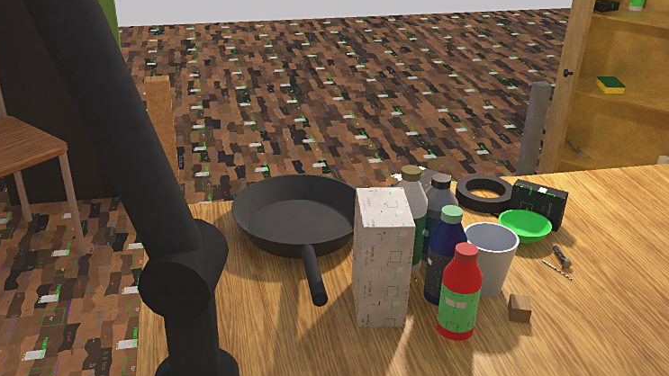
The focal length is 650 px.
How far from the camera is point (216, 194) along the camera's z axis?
9.408 feet

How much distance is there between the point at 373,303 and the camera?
0.916 meters

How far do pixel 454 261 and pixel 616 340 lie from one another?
26.7cm

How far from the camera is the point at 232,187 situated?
2.928 meters

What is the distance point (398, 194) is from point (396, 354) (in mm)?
222

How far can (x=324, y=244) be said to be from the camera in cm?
105.4

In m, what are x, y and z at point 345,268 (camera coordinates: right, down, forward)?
(0.017, 0.131, 1.060)

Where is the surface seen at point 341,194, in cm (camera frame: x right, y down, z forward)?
(1.3, 1.3, 121.7)

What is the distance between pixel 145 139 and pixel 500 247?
0.605 metres

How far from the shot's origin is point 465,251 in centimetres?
86.9

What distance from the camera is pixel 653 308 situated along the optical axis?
0.995 meters

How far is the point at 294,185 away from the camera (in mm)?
1243

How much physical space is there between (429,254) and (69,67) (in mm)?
575

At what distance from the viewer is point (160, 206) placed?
2.159 ft

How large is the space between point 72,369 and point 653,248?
161.3cm

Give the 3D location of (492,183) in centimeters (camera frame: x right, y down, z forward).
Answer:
(30.9, -1.0, 129.2)

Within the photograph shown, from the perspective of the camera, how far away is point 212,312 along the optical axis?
744 mm

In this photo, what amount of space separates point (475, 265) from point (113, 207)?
86.23 inches
